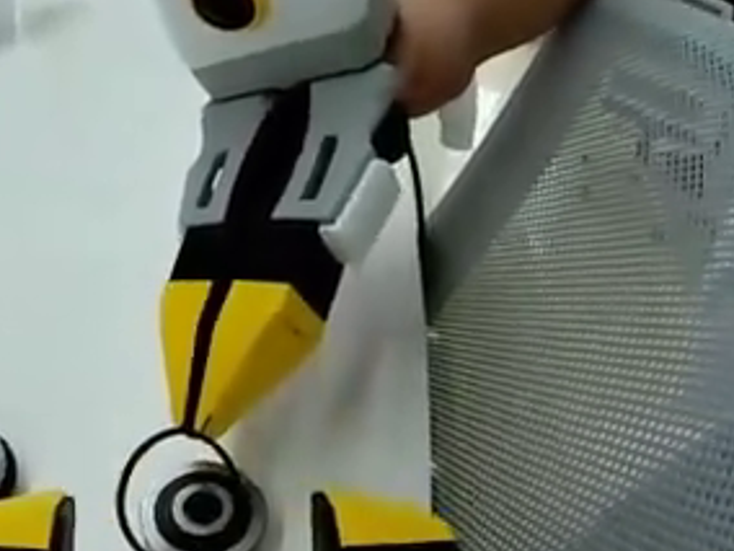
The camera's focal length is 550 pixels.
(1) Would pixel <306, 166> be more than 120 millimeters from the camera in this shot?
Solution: Yep.
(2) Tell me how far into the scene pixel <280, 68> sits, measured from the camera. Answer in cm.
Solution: 18.5 centimeters.
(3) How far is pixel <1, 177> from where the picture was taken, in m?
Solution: 0.319 meters.
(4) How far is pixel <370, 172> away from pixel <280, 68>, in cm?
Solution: 5.5 centimeters.
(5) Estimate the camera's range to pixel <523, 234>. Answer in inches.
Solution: 11.3 inches.
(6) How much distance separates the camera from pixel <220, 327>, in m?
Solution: 0.154 meters.
